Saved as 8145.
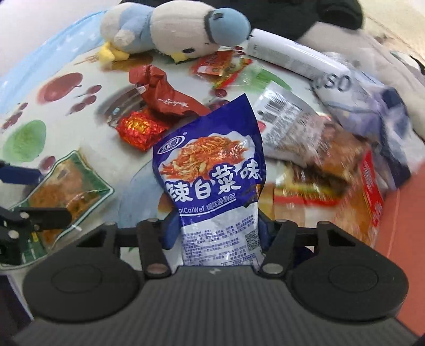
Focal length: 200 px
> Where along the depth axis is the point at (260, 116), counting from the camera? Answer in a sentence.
The range from the camera to the point at (260, 116) is 9.5 in.
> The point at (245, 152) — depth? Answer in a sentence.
Looking through the camera, the point at (245, 152) is about 5.5 in away.
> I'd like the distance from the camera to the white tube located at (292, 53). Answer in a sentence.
The distance between the lens and the white tube located at (292, 53) is 11.7 in.
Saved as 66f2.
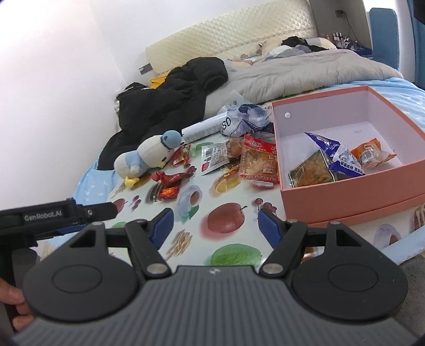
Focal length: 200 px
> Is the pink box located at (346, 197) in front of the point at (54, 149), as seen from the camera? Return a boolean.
True
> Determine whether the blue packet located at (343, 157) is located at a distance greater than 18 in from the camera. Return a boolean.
False
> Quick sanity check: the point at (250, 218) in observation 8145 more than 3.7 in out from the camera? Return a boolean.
True
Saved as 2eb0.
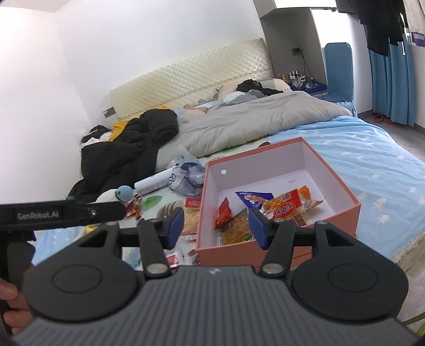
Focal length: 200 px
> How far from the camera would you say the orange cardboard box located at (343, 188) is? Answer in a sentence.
The range from the camera to the orange cardboard box located at (343, 188) is 13.1 in.
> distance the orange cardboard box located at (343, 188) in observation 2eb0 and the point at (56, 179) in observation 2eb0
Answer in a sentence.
A string stretched from the orange cardboard box located at (343, 188) in observation 2eb0 to the point at (56, 179) in observation 2eb0 would measure 78.6 in.
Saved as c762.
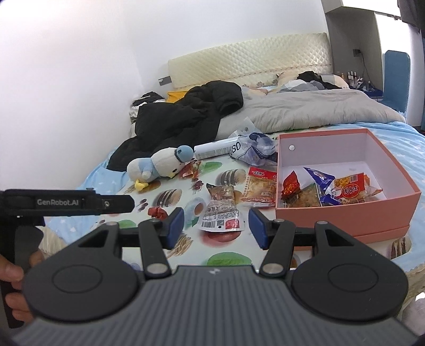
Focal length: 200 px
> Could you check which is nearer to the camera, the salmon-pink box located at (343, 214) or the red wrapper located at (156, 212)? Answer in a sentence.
Between the salmon-pink box located at (343, 214) and the red wrapper located at (156, 212), the lens is nearest to the salmon-pink box.
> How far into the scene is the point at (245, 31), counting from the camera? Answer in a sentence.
Along the camera's viewing axis, the point at (245, 31) is 69.0 in out.
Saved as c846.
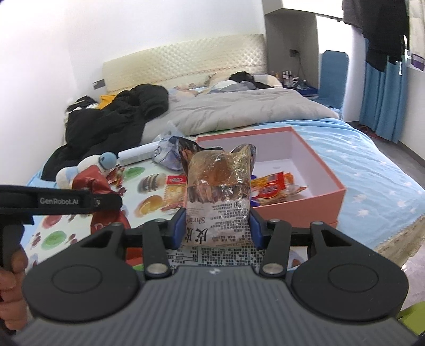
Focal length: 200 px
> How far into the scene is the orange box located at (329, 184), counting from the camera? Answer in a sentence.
The distance from the camera to the orange box located at (329, 184) is 14.5 in.
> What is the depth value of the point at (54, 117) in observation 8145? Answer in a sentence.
From where the picture was taken, the point at (54, 117) in observation 8145 is about 8.6 in away.
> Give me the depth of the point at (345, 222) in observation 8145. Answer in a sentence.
The camera is separated from the point at (345, 222) in observation 8145 by 6.4 in.
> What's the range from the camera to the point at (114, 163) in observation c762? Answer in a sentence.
Measured from the camera, the point at (114, 163) in observation c762 is 37.9 in away.
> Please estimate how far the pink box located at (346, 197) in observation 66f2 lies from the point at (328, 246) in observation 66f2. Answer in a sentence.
The Euclidean distance from the pink box located at (346, 197) in observation 66f2 to the point at (328, 246) in observation 66f2 measures 8.9 in.
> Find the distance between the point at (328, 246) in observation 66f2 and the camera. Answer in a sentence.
The depth at the point at (328, 246) in observation 66f2 is 2.5 in.
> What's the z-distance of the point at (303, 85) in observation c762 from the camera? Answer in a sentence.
Along the camera's viewing axis, the point at (303, 85) in observation c762 is 49.3 in out.
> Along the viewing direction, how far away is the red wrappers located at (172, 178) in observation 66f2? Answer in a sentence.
The estimated depth of the red wrappers located at (172, 178) in observation 66f2 from the camera is 22.6 in.
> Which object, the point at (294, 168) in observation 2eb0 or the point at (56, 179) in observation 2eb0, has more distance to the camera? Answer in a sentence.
Measured from the camera, the farther of the point at (294, 168) in observation 2eb0 and the point at (56, 179) in observation 2eb0 is the point at (56, 179) in observation 2eb0.
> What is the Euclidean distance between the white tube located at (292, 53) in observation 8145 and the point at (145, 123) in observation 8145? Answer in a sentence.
The 3D distance between the white tube located at (292, 53) in observation 8145 and the point at (145, 123) in observation 8145 comes to 11.1 in.
